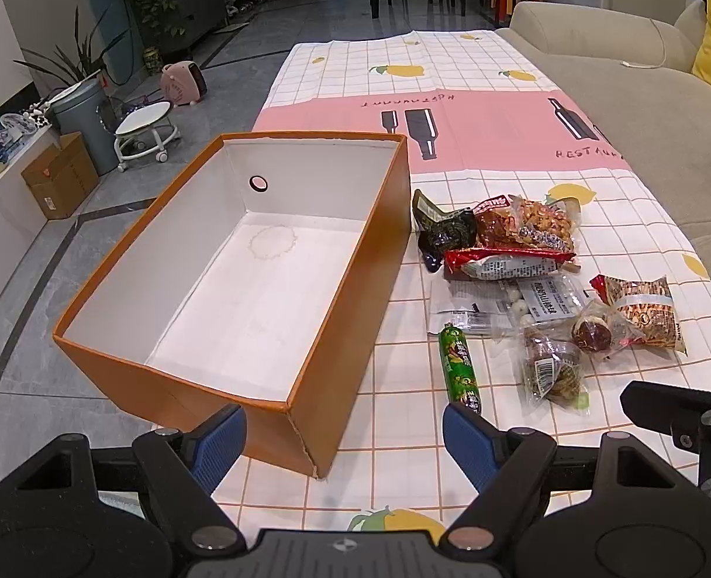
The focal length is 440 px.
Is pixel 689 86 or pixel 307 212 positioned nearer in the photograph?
pixel 307 212

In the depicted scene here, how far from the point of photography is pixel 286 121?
0.720 meters

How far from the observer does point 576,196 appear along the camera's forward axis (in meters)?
0.492

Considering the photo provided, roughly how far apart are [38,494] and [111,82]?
118.58 inches

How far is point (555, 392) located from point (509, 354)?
0.057 meters

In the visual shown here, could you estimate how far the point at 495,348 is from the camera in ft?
1.180

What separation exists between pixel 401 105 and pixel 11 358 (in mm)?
1212

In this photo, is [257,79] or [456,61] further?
[257,79]

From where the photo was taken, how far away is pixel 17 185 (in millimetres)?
1246

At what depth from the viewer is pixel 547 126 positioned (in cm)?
61.9

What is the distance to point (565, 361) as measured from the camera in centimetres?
29.8

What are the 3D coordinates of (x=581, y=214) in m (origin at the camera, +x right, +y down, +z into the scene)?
(0.270, -0.091, 0.468)

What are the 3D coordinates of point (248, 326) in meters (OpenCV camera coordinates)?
(-0.103, 0.035, 0.409)

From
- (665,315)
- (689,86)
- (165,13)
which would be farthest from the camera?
(165,13)

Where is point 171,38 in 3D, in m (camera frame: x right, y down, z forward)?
(-1.295, -1.803, 2.539)

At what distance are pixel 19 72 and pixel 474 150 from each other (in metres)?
2.087

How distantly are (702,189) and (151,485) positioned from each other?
727 mm

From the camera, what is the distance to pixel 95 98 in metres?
1.415

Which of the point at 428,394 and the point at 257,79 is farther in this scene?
the point at 257,79

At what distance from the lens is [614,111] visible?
0.657 m

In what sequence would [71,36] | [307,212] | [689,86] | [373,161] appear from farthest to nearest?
[71,36] → [689,86] → [307,212] → [373,161]

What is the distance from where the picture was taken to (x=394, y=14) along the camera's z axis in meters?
2.923

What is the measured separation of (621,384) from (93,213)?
1.647 m
